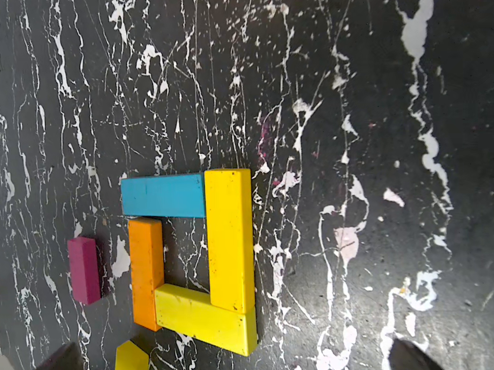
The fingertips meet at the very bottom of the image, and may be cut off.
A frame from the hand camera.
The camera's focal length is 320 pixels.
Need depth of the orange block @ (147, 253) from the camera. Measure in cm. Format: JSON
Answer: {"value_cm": 26.1}
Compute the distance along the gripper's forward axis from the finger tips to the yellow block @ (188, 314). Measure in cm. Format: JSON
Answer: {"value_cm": 10.9}
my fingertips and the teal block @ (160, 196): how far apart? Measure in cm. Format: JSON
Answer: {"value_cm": 16.7}
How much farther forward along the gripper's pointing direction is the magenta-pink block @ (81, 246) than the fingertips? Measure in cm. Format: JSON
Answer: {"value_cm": 19.1}
